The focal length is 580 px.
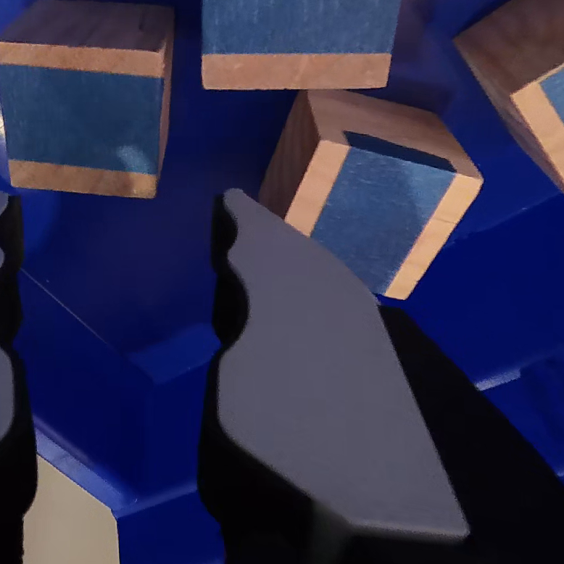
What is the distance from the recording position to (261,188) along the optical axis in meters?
0.19

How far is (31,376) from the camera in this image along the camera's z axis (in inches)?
7.50

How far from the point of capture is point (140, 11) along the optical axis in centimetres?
14.4

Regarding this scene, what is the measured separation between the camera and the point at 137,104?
128mm

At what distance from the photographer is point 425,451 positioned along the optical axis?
8.0cm

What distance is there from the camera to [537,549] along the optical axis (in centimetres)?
7.3
